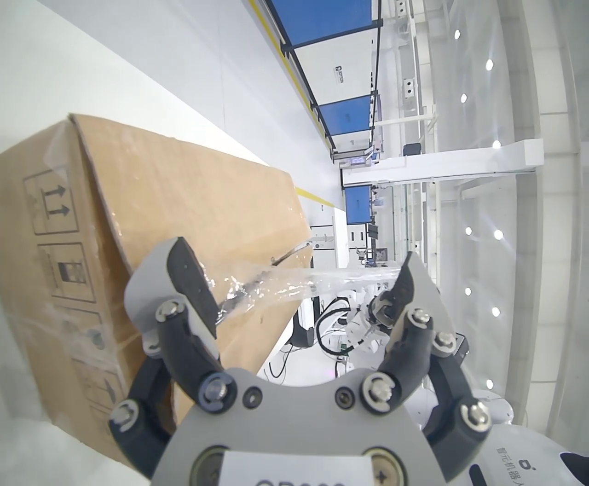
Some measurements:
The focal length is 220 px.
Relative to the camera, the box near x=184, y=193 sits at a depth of 0.14 metres.
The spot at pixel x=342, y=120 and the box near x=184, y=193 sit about 4.81 metres from each other.
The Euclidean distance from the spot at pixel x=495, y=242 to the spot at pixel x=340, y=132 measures 4.66 metres.
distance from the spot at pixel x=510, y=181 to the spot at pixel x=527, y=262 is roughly 1.98 metres
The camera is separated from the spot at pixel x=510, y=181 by 5.01 metres.
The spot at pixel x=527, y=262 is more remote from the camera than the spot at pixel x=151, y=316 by 4.67 metres.
